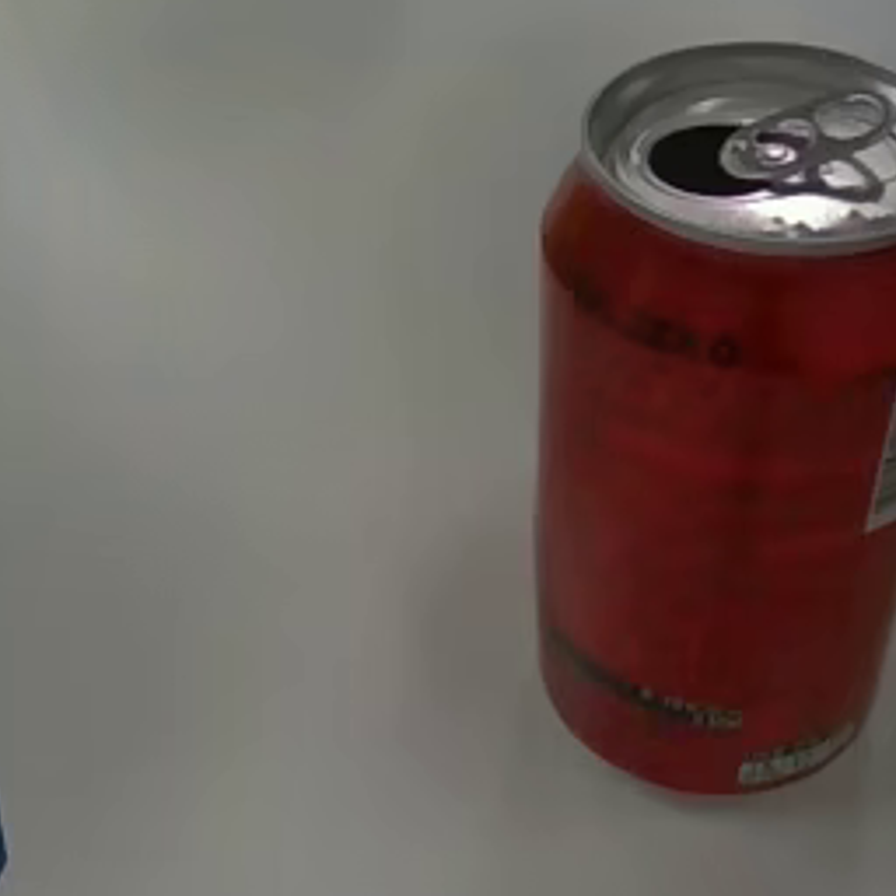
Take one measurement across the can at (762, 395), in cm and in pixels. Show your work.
Actual size ≈ 12.9 cm
Opposite edges: (753, 790), (771, 45)
Size in the image = √((771 - 753)² + (790 - 45)²) = 745 px
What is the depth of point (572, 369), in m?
0.204
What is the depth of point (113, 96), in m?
0.455
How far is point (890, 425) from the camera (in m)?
0.194
